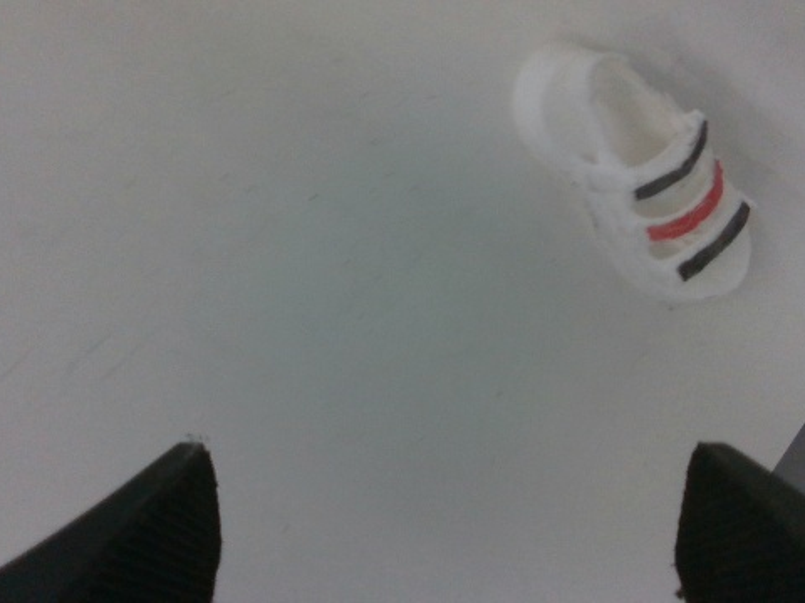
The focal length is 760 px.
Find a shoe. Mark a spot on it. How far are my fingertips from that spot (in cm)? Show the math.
Where the fingertips would meet: pixel (444, 509), depth ≈ 11.9 cm
Shoe: pixel (644, 168), depth ≈ 27.5 cm
Forward = object depth − fingertip depth = 27.5 − 11.9 = 15.6 cm
Right of the fingertips ≈ 8.2 cm
Down from the fingertips ≈ -8.2 cm
Total distance = √(forward² + right² + down²) = √(15.6² + 8.2² + (-8.2)²) = 19.4 cm
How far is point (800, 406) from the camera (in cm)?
35.4
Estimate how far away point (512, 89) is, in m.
0.319
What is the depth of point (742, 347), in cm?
34.8
